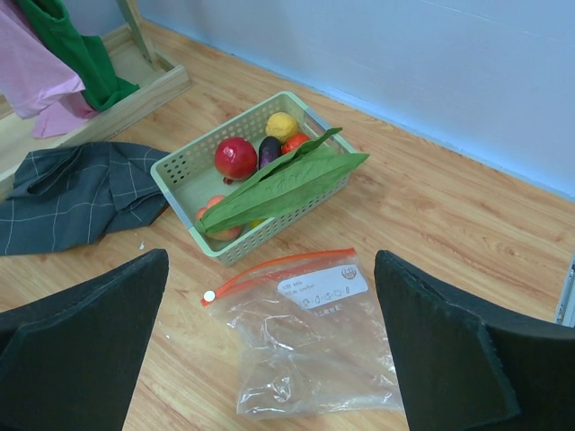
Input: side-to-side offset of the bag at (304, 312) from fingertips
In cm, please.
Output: right: 3.3 centimetres
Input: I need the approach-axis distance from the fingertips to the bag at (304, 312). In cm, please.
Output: roughly 12.6 centimetres
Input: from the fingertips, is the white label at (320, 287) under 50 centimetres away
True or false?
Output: true
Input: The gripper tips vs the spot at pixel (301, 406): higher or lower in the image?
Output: higher
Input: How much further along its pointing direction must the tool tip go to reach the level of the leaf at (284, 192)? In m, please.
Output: roughly 0.276 metres
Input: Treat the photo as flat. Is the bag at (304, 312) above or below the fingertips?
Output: below
